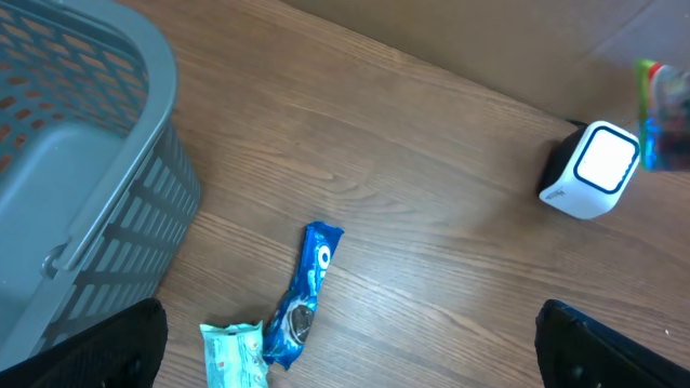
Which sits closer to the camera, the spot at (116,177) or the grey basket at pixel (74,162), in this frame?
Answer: the spot at (116,177)
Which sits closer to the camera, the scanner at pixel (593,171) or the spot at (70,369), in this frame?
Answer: the spot at (70,369)
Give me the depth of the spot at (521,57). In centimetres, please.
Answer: 53.2 centimetres
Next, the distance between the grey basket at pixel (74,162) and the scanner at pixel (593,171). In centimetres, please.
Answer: 72.5 centimetres
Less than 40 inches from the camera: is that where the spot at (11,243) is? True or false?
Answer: true
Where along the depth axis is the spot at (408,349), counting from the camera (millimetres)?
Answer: 465 millimetres
